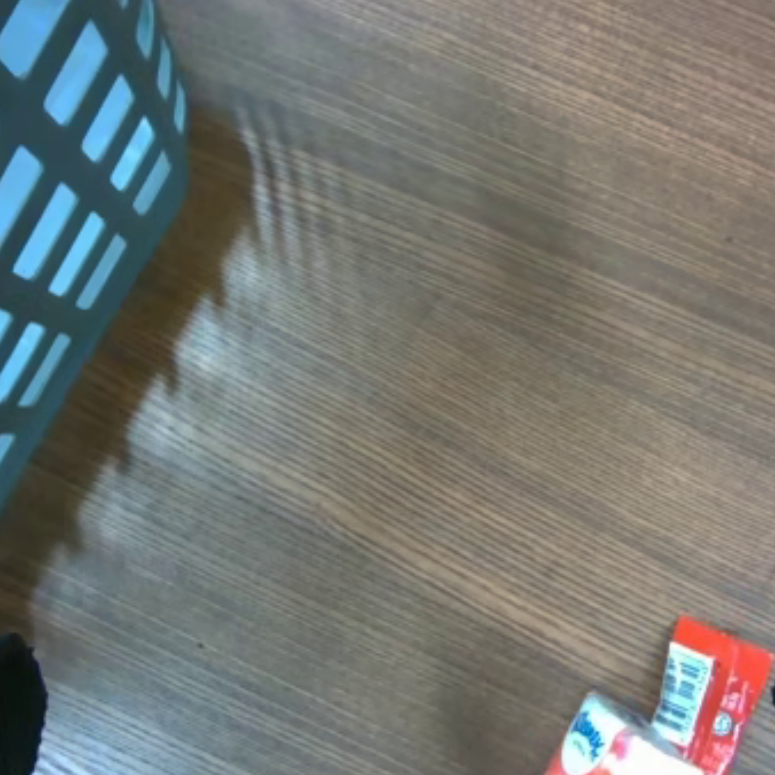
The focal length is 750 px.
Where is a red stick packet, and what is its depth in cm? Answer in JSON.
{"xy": [716, 677], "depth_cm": 27.0}
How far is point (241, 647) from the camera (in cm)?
27.9
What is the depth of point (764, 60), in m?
0.30
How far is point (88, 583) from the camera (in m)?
0.28
